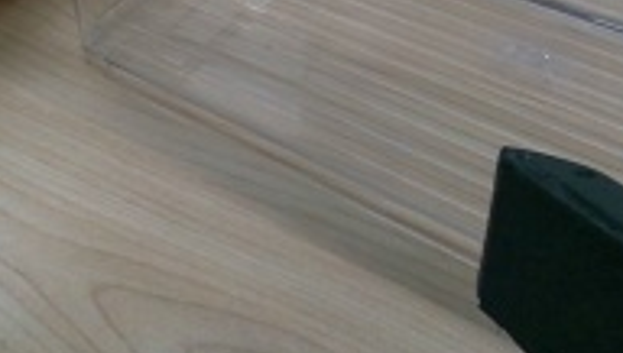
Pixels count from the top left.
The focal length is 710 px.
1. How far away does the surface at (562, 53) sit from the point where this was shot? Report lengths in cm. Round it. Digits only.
25
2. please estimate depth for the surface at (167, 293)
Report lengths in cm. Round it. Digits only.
18
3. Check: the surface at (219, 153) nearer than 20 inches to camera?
yes
